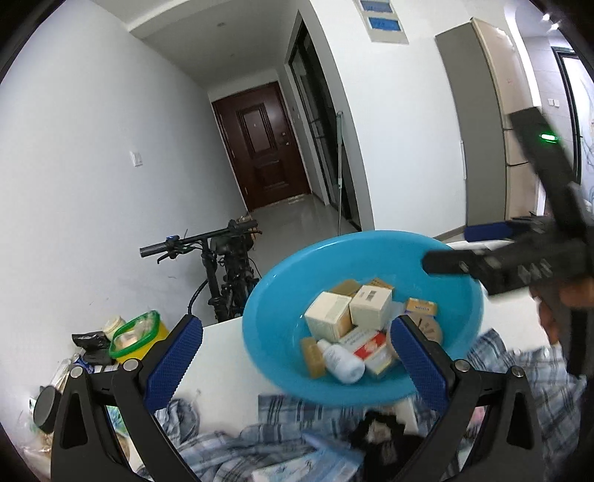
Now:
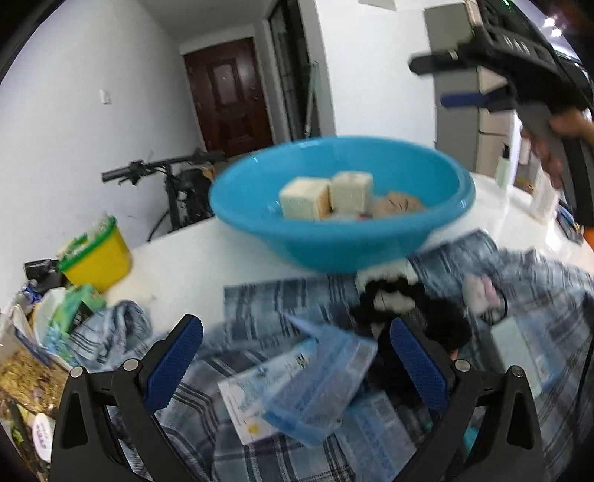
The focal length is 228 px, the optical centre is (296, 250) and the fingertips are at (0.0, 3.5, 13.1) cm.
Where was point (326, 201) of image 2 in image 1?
[346, 320]
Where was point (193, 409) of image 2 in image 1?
out of view
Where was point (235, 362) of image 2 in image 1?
[264, 459]
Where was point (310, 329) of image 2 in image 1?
[318, 444]
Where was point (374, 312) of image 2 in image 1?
[363, 441]
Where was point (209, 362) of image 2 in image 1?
[245, 458]
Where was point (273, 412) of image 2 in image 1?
out of view
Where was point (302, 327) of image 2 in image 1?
[313, 443]
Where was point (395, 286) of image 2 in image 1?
[386, 419]
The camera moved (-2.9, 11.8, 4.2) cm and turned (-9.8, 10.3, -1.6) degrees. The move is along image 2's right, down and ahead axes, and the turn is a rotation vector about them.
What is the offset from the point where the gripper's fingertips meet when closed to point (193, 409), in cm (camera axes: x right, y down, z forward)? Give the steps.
Same point in image 1: out of view, so can't triangulate
Depth by eye ≈ 13.4 cm
Right of the camera ≈ -8.1 cm
Down from the camera ≈ 12.5 cm
Offset = (right, down, depth) - fingertips = (-8.1, 12.5, 13.4) - (0.0, 3.5, 13.1) = (-8.1, 9.0, 0.3) cm
Between the fingers? no
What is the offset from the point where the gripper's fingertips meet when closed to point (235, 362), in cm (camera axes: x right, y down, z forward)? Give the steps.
Same point in image 1: (264, 459)
Lens distortion: too large to triangulate
Depth by eye ≈ 16.4 cm
Right of the camera ≈ -4.9 cm
Down from the camera ≈ 9.0 cm
Offset = (right, down, depth) - fingertips = (-4.9, 9.0, 16.4) - (0.0, 3.5, 13.1) = (-4.9, 5.5, 3.3) cm
Between the fingers? no
